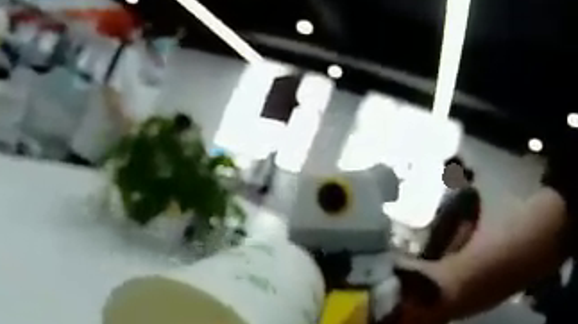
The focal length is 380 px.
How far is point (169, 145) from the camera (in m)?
0.876
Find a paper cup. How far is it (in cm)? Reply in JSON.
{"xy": [260, 289], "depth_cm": 13.2}
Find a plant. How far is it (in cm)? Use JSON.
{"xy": [163, 169], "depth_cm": 81.4}
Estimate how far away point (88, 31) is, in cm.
499.1
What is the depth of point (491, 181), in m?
4.959
